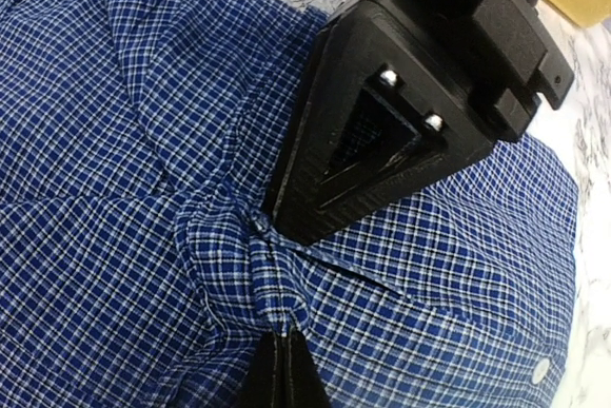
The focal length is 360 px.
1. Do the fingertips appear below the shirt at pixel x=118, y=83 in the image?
Yes.
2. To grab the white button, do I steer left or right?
Looks like right.
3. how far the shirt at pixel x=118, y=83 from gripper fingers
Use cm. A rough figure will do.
roughly 14 centimeters
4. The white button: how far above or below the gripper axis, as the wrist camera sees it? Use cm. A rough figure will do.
Target offset 4 centimeters down.
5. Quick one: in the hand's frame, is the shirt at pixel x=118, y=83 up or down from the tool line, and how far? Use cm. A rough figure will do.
Shift 5 centimeters up.
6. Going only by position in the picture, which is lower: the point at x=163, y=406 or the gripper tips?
In the picture, the point at x=163, y=406 appears lower than the gripper tips.
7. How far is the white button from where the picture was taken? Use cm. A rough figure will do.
Depth: 11 centimeters.
